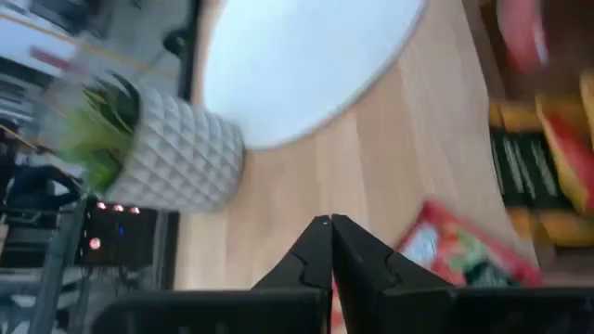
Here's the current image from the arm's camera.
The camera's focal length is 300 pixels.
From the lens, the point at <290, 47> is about 0.37 m away.
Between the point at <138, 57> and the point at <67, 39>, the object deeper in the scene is the point at <67, 39>.
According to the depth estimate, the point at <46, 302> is 2.06 m from the camera.
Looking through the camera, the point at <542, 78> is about 0.19 m away.
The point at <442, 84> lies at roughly 0.23 m from the camera.
